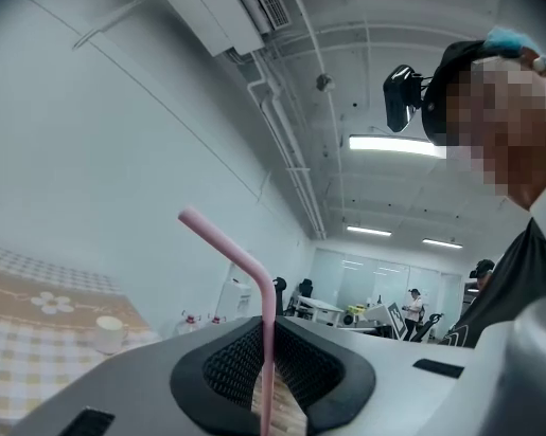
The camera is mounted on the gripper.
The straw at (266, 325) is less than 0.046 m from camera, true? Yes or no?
no
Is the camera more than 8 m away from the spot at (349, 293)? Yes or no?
no
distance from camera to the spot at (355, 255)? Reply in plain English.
4.59 m or so.
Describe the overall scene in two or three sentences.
A wide-angle view shows a white room with pipes, ducts and long bright lights on the ceiling. Black gripper jaws are at the bottom of the view, and a table covered with a checked, flowered cloth is on the left. A person wearing a dark cap with a device on it leans in on the right, and other people and equipment are in the background.
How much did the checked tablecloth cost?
I can't tell its price from the photo.
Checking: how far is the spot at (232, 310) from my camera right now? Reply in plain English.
Around 1.63 m.
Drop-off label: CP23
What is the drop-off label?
CP23
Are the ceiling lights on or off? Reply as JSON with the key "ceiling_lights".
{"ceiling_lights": "on"}
